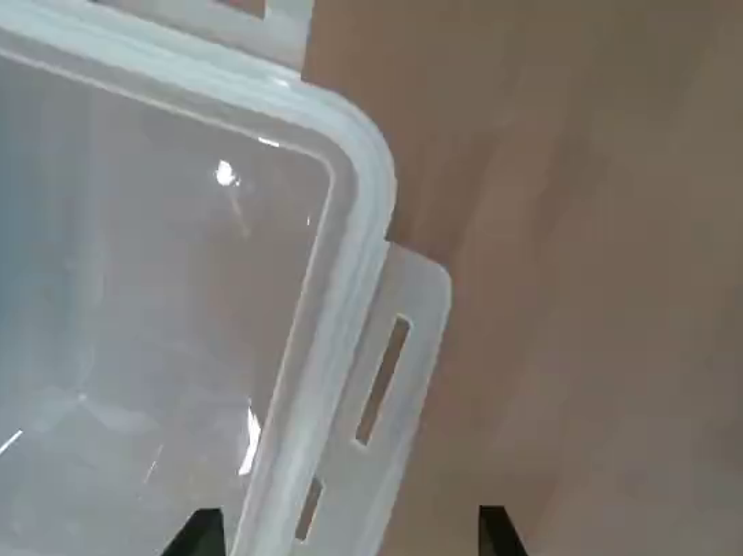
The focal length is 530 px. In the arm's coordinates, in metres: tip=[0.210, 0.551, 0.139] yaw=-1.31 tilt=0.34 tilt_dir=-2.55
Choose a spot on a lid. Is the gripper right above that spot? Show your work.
Lid: pixel (165, 229)
Where the gripper would land: (339, 333)
Error right in the picture ≈ -0.077 m
Error up in the picture ≈ 0.056 m
Picture right, in the arm's axes = (cos(yaw), sin(yaw)) = (cos(-1.31), sin(-1.31)) = (0.258, -0.966)
Picture up, in the arm's axes = (-sin(yaw), cos(yaw)) = (0.966, 0.258)
Move = error right · picture right + error up · picture up = -0.077 · (0.258, -0.966) + 0.056 · (0.966, 0.258) = (0.034, 0.089) m
Target = tip + move = (0.210, 0.551) + (0.034, 0.089) = (0.244, 0.640) m
Distance to move = √(0.034² + 0.089²) = 0.095 m
Lined up (within 0.02 m)? 0.095 ≥ 0.02, so no
